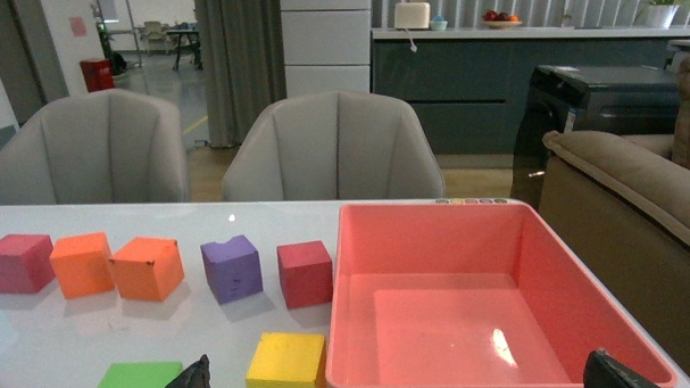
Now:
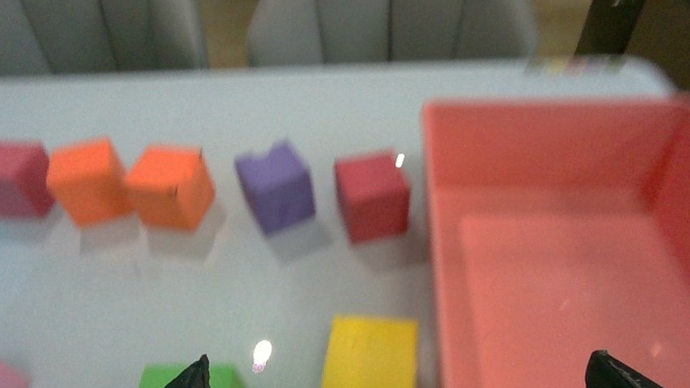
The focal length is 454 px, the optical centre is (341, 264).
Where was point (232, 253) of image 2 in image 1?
[191, 316]
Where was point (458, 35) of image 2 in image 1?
[388, 183]
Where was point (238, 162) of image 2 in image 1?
[203, 245]
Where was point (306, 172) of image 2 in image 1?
[255, 252]
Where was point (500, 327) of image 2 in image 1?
[401, 361]
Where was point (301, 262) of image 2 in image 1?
[247, 322]
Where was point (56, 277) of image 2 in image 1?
[39, 332]
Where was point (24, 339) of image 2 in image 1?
[2, 374]
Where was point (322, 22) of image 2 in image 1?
[283, 172]
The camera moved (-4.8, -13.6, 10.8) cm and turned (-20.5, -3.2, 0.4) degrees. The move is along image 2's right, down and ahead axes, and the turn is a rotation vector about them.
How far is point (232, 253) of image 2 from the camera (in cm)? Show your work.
In image 1: (191, 316)
Lens distortion: small
Without the rotation = (191, 316) rotated by (20.5, 3.2, -0.4) degrees = (216, 153)
Shift in y = 153 - 253 = -100 px
Pixels from centre = 153 - 264 = -111 px
Depth = (focal length * move down - pixels from centre * move ahead) / shift = (454 * (-13.6) - (-111) * 10.8) / (-100) = (-6174.4 - (-1198.8)) / (-100) = -4975.6 / (-100) = 49.8 cm
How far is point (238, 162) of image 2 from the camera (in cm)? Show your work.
In image 1: (203, 245)
Lens distortion: small
Without the rotation = (203, 245) rotated by (20.5, 3.2, -0.4) degrees = (220, 75)
Shift in y = 75 - 162 = -87 px
Pixels from centre = 75 - 264 = -189 px
Depth = (focal length * move down - pixels from centre * move ahead) / shift = (454 * (-13.6) - (-189) * 10.8) / (-87) = (-6174.4 - (-2041.2)) / (-87) = -4133.2 / (-87) = 47.5 cm
